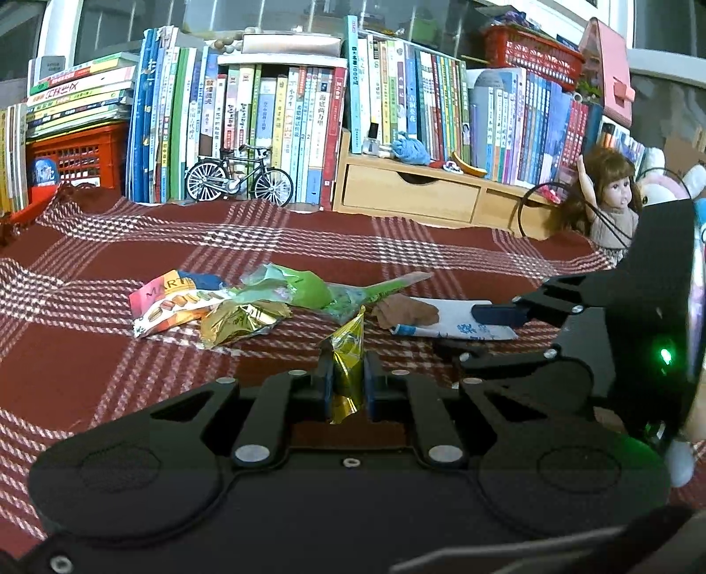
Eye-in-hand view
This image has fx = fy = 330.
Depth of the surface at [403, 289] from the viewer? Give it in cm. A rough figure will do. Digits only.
32
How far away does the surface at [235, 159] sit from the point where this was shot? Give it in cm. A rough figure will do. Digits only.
49
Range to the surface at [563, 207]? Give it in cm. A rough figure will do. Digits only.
53
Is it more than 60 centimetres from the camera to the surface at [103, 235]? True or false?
false
